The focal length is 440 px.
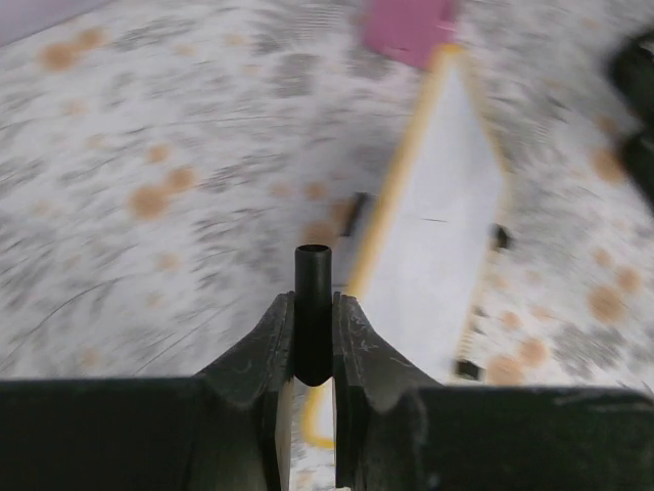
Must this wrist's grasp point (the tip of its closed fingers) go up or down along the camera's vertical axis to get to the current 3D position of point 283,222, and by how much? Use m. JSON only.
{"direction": "up", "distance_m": 0.045}

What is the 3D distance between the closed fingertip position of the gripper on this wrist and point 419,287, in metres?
0.200

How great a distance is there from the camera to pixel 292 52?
1.710 feet

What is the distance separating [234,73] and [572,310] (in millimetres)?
464

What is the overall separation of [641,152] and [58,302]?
0.656 metres

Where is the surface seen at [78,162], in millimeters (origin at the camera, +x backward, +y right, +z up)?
(-460, -262, 88)

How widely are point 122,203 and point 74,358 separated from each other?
15.9 centimetres

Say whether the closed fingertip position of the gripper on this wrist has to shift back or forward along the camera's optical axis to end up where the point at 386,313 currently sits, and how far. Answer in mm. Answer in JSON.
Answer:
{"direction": "forward", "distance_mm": 151}

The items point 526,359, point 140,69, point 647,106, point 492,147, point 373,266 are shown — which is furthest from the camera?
point 647,106

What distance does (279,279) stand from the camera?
452 millimetres

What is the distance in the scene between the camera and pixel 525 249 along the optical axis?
0.490 metres

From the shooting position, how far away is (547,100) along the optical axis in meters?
0.543

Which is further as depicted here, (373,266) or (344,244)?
(344,244)

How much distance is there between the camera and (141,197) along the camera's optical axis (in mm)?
457

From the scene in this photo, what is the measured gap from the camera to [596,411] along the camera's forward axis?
0.033m

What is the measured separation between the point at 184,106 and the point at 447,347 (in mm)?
375

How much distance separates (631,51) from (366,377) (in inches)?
24.18

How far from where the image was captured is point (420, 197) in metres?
0.317

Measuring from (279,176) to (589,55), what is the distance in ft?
1.435

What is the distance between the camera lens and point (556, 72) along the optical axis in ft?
1.825

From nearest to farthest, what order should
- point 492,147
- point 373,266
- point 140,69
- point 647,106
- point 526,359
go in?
point 373,266
point 492,147
point 526,359
point 140,69
point 647,106

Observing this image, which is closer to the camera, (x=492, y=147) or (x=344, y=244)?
(x=492, y=147)

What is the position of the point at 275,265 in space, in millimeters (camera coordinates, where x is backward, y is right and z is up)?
(-455, -53, -21)

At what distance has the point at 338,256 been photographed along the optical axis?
0.465m

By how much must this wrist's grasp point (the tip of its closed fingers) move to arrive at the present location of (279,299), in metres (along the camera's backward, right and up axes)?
(0.012, -0.012, 0.004)

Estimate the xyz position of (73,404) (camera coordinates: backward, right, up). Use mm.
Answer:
(-33, -19, -12)
